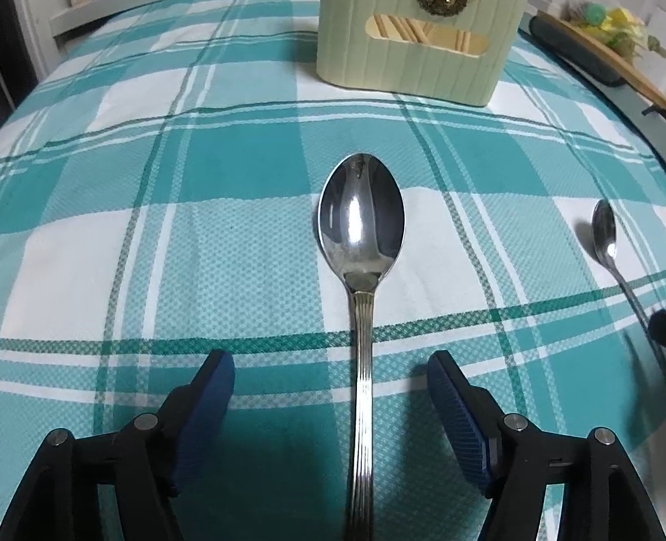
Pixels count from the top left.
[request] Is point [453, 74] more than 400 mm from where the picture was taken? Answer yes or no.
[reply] no
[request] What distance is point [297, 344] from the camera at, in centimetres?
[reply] around 12.6 cm
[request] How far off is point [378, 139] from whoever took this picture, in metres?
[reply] around 0.199 m
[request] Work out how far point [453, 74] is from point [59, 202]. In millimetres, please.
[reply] around 301 mm
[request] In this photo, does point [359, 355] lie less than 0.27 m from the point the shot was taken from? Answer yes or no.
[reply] yes
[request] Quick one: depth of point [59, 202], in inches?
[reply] around 6.1 in
